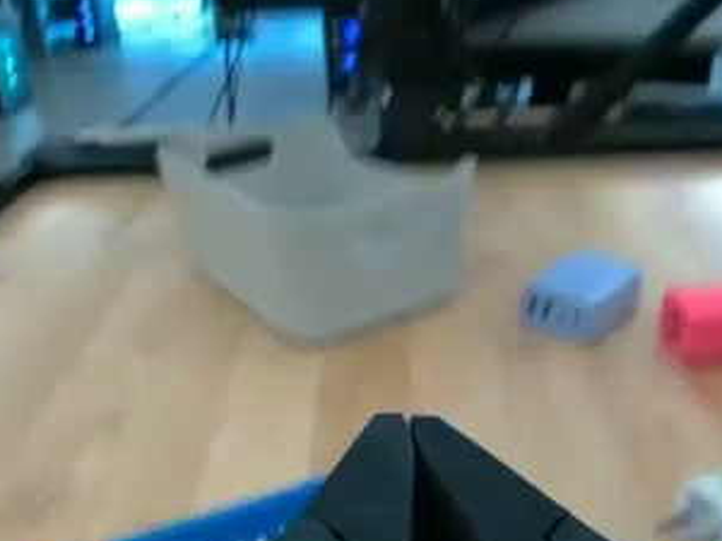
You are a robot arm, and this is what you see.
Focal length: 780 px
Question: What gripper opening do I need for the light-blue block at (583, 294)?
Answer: 2.5 inches.

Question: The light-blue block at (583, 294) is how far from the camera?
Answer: 16.7 inches.

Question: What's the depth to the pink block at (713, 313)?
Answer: 15.4 inches.

